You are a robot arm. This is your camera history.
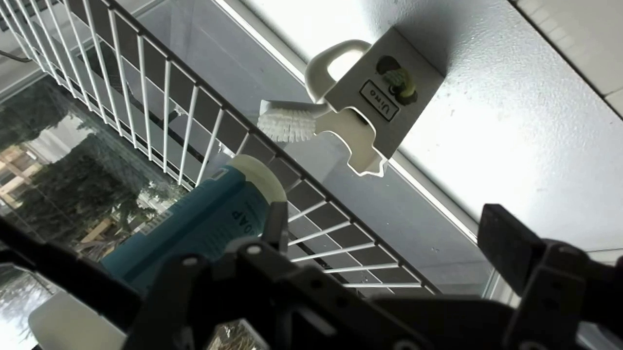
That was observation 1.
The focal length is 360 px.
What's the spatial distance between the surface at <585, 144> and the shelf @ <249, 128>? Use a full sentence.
The straight-line distance between the surface at <585, 144> and the shelf @ <249, 128> is 47 centimetres.
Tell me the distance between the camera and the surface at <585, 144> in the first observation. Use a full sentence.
In camera coordinates, the surface at <585, 144> in the first observation has a depth of 48 centimetres.
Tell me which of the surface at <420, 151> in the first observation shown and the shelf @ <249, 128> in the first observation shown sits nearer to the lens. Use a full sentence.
Depth-wise, of the surface at <420, 151> in the first observation shown and the shelf @ <249, 128> in the first observation shown, the nearer is the shelf @ <249, 128> in the first observation shown.
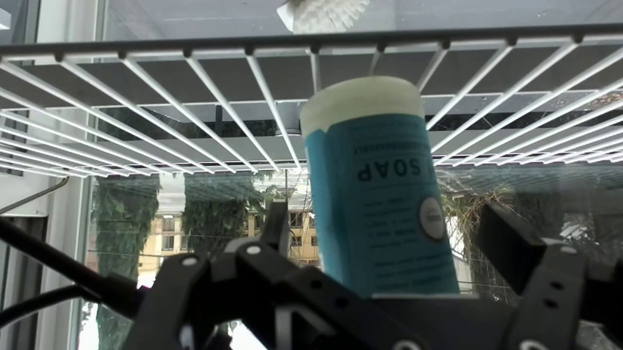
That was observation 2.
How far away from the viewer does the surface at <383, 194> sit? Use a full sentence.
From the viewpoint of this photo, the surface at <383, 194> is 15 centimetres away.
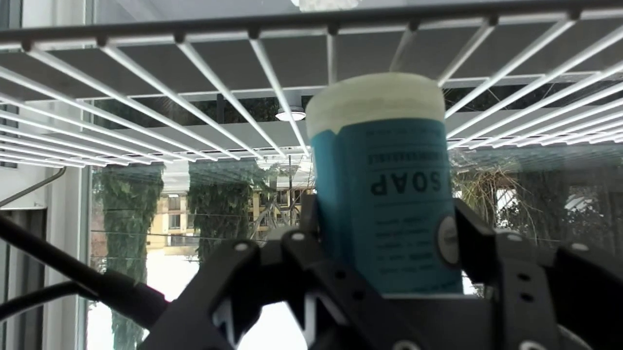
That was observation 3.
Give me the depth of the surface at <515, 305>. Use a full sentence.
Along the camera's viewing axis, the surface at <515, 305> is 8 centimetres out.
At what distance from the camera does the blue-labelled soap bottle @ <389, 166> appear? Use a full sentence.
In camera coordinates, the blue-labelled soap bottle @ <389, 166> has a depth of 13 centimetres.
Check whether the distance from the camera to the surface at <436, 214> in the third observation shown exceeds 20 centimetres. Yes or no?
no
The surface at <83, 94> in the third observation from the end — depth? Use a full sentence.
The camera is separated from the surface at <83, 94> in the third observation from the end by 44 centimetres.
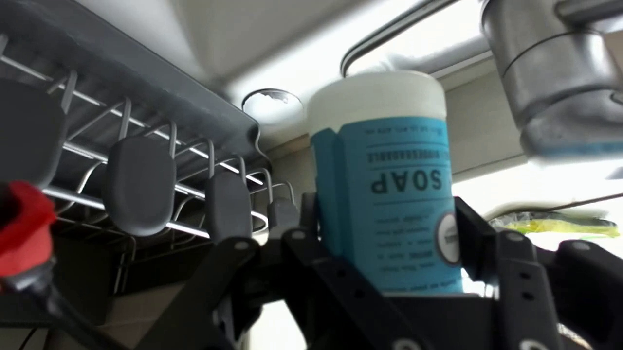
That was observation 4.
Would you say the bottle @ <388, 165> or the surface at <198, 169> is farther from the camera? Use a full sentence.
In terms of distance to the camera, between the bottle @ <388, 165> and the surface at <198, 169> the larger belongs to the surface at <198, 169>.
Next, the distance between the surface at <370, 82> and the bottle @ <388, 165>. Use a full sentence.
Measured point to point, the surface at <370, 82> and the bottle @ <388, 165> are 3 centimetres apart.
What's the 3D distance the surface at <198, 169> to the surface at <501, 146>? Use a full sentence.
The Euclidean distance from the surface at <198, 169> to the surface at <501, 146> measures 25 centimetres.
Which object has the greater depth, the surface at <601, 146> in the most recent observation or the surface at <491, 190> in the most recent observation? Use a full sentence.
In terms of distance to the camera, between the surface at <601, 146> in the most recent observation and the surface at <491, 190> in the most recent observation the larger belongs to the surface at <491, 190> in the most recent observation.
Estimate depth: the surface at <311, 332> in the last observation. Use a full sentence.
The distance from the camera to the surface at <311, 332> in the last observation is 10 centimetres.
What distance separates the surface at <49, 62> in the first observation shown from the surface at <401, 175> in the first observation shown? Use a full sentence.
Measured point to point, the surface at <49, 62> in the first observation shown and the surface at <401, 175> in the first observation shown are 59 centimetres apart.
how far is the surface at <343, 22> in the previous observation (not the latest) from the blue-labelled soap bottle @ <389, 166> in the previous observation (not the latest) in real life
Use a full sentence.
The blue-labelled soap bottle @ <389, 166> in the previous observation (not the latest) and the surface at <343, 22> in the previous observation (not the latest) are 5 centimetres apart.
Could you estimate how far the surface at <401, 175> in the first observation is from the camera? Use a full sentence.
In camera coordinates, the surface at <401, 175> in the first observation has a depth of 71 centimetres.
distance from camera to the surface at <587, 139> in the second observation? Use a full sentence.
The range from the camera to the surface at <587, 139> in the second observation is 30 centimetres.
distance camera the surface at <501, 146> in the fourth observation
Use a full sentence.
From the lens, the surface at <501, 146> in the fourth observation is about 26 centimetres away.
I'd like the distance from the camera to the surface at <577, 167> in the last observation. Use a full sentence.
From where the picture was taken, the surface at <577, 167> in the last observation is about 16 centimetres away.
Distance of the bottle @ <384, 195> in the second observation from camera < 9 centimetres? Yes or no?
no
